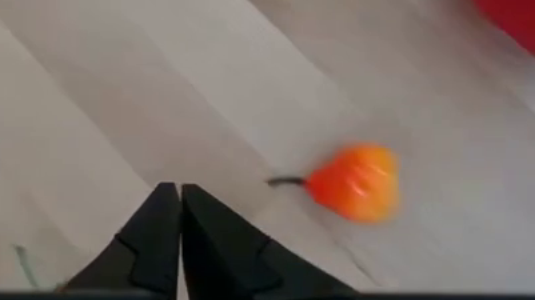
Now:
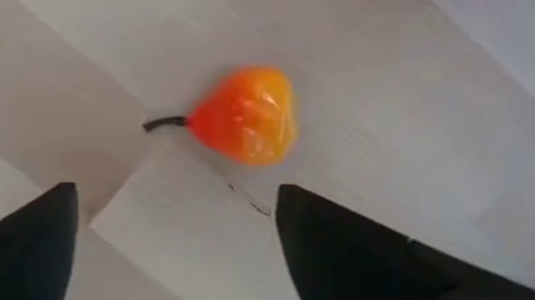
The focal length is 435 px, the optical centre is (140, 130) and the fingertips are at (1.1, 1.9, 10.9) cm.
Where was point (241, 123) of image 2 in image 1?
[353, 186]
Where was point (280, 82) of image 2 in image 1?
[389, 157]
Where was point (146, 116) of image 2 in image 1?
[269, 173]
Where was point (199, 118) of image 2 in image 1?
[315, 179]
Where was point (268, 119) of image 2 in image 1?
[377, 185]
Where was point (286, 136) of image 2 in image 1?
[390, 200]
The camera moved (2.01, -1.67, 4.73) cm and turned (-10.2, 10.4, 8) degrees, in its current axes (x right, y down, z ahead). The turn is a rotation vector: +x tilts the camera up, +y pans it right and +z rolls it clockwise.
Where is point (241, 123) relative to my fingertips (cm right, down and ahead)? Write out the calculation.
In image 1: (353, 186)
Lens distortion: small
With the camera's turn undone = (353, 186) rotated by (10.2, -10.4, -8) degrees = (262, 84)
Shift in y = 84 - 123 = -39 px
Pixels from centre = 84 - 130 = -46 px
Depth = (focal length × move down - pixels from centre × move ahead) / shift = (435 × (-1.67) - (-46) × 4.73) / (-39) = (-726.45 - (-217.58)) / (-39) = -508.87 / (-39) = 13.0 cm
Right of the camera = (x - centre x) × depth / focal length = (241 - 140) × 13.0 / 435 = 3.0 cm
Down from the camera = (y - centre y) × depth / focal length = (123 - 130) × 13.0 / 435 = -0.2 cm
From the fingertips = (right, down, depth) - fingertips = (3.0, -0.2, 13.0) - (1.1, 1.9, 10.9) = (1.9, -2.1, 2.1) cm
Would the fingertips close on that exact spot? no
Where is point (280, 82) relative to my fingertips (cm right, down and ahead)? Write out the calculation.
In image 1: (389, 157)
Lens distortion: small
With the camera's turn undone = (389, 157) rotated by (10.2, -10.4, -8) degrees = (291, 53)
Shift in y = 53 - 82 = -29 px
Pixels from centre = 53 - 130 = -77 px
Depth = (focal length × move down - pixels from centre × move ahead) / shift = (435 × (-1.67) - (-77) × 4.73) / (-29) = (-726.45 - (-364.21)) / (-29) = -362.24 / (-29) = 12.5 cm
Right of the camera = (x - centre x) × depth / focal length = (280 - 140) × 12.5 / 435 = 4.0 cm
Down from the camera = (y - centre y) × depth / focal length = (82 - 130) × 12.5 / 435 = -1.4 cm
From the fingertips = (right, down, depth) - fingertips = (4.0, -1.4, 12.5) - (1.1, 1.9, 10.9) = (2.9, -3.3, 1.6) cm
Would the fingertips close on that exact spot? no
